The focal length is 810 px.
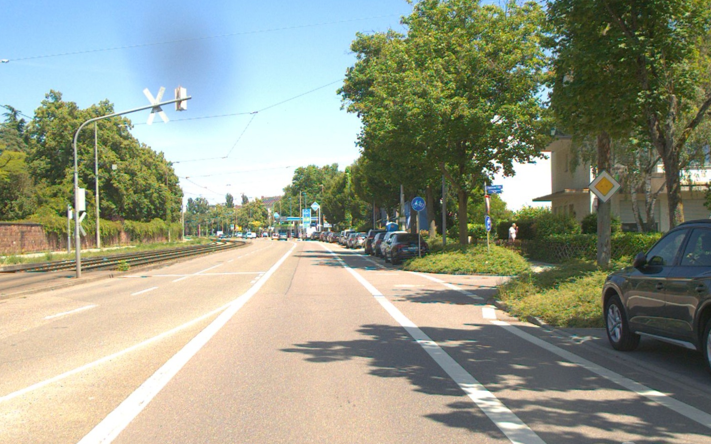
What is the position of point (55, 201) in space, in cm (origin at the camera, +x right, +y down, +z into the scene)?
(-2591, -171, 6905)

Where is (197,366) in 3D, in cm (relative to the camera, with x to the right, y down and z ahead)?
(-181, 158, 916)

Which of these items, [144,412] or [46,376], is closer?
[144,412]

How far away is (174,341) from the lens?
11406 millimetres

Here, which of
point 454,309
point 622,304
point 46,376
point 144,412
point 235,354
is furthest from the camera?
point 454,309

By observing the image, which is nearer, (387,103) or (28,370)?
(28,370)

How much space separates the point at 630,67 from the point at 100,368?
485 inches

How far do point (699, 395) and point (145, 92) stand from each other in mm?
23372

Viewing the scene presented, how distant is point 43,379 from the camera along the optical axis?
8.55 m

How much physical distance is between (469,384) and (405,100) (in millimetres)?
26117

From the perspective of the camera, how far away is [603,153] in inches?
1304

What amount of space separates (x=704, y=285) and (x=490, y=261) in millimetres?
23325

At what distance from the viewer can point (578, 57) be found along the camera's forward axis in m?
16.6

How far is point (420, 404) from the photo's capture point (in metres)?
7.26

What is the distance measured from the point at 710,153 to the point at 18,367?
29040 mm

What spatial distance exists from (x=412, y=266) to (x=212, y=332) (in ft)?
73.5

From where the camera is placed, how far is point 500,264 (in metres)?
31.5

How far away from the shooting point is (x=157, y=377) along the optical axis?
849 centimetres

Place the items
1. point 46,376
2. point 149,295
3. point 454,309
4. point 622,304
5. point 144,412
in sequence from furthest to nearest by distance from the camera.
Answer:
point 149,295 > point 454,309 > point 622,304 > point 46,376 > point 144,412

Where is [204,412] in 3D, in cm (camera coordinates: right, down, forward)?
(-129, 155, 684)

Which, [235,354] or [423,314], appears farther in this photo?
[423,314]

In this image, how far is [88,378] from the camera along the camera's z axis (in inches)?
338

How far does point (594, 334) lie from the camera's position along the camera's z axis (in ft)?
41.6
